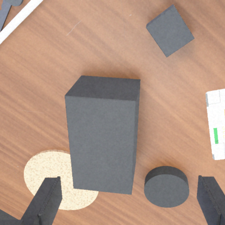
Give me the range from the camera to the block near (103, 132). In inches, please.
8.9 inches
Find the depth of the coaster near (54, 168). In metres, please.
0.323 metres
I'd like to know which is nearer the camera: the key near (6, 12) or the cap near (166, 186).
the key
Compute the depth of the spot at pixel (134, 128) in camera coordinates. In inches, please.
8.7 inches
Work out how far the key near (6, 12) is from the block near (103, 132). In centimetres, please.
14.5 centimetres
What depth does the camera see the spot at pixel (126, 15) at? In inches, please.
9.0 inches
